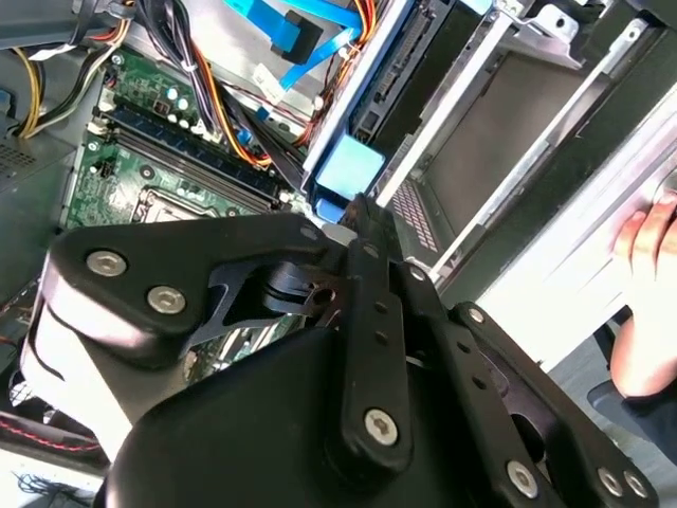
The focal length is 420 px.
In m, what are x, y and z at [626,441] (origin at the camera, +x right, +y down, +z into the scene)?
(1.284, 0.848, 1.837)

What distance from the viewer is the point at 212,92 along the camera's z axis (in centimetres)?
25.6

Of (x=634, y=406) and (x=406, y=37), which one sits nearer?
(x=406, y=37)

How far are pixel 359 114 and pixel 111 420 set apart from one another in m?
0.157

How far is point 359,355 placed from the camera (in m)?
0.077

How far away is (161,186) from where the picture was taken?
1.132 ft

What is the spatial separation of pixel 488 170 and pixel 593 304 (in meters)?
0.270

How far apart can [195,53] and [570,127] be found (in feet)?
0.674

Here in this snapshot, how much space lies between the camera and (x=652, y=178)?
14.20 inches

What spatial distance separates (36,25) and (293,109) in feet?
0.518

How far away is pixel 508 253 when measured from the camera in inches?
7.62

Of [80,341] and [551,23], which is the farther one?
[551,23]

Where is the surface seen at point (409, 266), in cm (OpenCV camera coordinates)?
(2.3, 0.5, 13.2)

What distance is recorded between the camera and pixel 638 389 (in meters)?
0.511

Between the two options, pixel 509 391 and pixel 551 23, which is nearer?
pixel 509 391

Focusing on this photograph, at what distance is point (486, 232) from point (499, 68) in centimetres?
16.5

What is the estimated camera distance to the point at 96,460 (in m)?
0.296

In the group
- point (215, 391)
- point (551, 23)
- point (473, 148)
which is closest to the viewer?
point (215, 391)

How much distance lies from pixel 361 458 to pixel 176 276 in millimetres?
46

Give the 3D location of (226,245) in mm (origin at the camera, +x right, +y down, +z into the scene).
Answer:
(-25, -1, 95)

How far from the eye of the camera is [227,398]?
0.065 metres

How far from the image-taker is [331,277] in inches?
4.48

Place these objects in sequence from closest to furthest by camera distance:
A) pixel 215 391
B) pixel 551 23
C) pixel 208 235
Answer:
pixel 215 391 → pixel 208 235 → pixel 551 23
